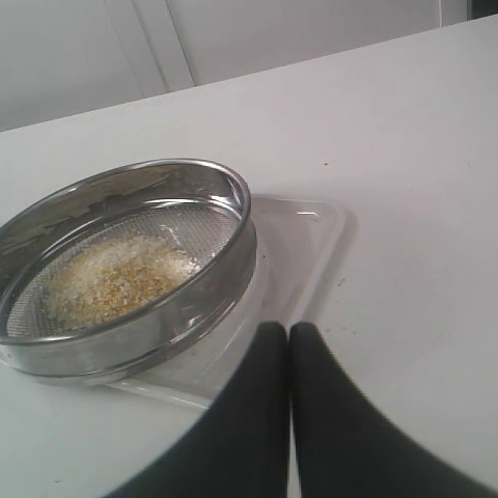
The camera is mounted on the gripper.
Is the tray at (x=299, y=249) on the gripper's right or left side?
right
From where this photo was taken, how far away is the tray at (x=299, y=249), in cm?
38 centimeters
Is the grains at (x=114, y=272) leftward or rightward of the gripper?
left
